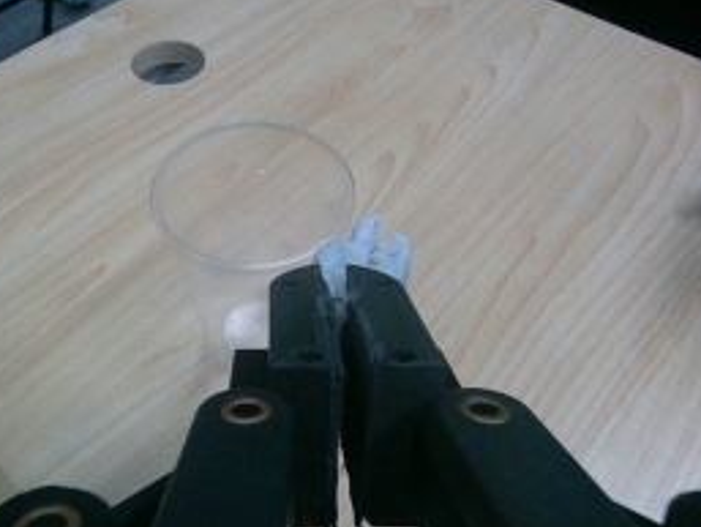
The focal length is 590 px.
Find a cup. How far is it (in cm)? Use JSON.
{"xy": [252, 192], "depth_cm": 24.6}
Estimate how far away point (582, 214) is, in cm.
32.5
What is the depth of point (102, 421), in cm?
25.7
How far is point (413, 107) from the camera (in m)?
0.375
